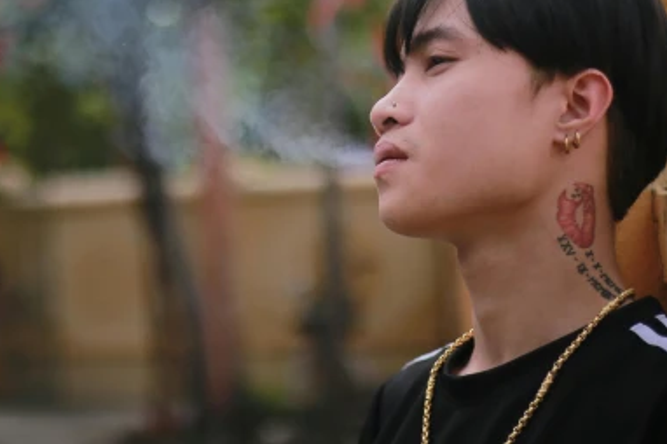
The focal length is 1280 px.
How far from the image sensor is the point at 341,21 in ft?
30.4

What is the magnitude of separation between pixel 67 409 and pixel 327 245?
4734 millimetres

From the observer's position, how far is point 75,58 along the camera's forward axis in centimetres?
948

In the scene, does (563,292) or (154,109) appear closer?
(563,292)

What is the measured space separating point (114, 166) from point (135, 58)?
507cm

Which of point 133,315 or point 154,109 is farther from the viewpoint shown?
point 133,315

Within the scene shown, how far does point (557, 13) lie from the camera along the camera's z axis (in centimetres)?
139

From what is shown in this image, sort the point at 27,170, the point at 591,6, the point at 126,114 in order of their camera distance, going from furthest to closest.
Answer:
the point at 27,170, the point at 126,114, the point at 591,6

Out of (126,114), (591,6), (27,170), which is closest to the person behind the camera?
(591,6)

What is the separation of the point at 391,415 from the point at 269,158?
412 inches

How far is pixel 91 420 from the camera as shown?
11319 millimetres

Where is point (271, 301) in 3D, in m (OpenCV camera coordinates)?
(-0.59, 0.75, 12.20)

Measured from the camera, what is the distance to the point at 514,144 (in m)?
1.40

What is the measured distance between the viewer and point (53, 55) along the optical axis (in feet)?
32.0

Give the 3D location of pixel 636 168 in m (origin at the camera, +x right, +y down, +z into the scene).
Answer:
(0.34, -0.06, 1.49)

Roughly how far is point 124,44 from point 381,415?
304 inches

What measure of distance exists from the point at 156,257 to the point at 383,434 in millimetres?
8289

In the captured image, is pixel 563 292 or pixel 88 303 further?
pixel 88 303

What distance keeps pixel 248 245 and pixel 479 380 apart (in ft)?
35.4

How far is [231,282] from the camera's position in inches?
388

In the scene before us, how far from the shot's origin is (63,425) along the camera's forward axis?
1106cm

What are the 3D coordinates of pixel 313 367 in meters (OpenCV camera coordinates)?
(-0.15, 1.07, 9.55)

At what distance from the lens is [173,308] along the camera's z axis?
33.3ft
